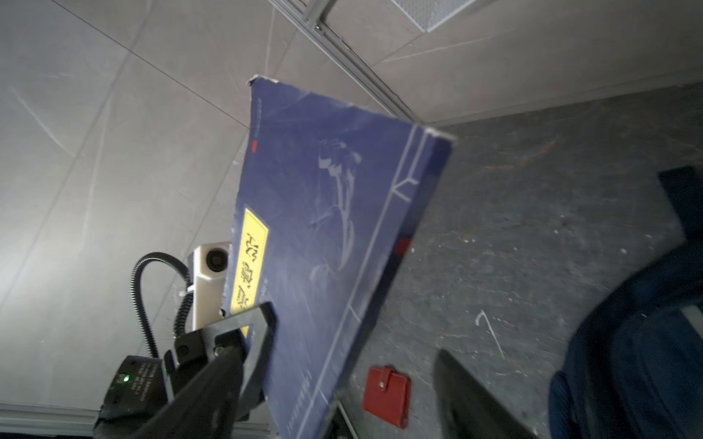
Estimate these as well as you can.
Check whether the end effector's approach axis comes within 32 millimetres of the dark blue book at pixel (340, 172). no
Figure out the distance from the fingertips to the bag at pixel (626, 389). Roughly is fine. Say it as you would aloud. three hundred twenty-seven millimetres
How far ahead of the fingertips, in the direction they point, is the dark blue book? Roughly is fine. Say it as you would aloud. thirty-seven millimetres
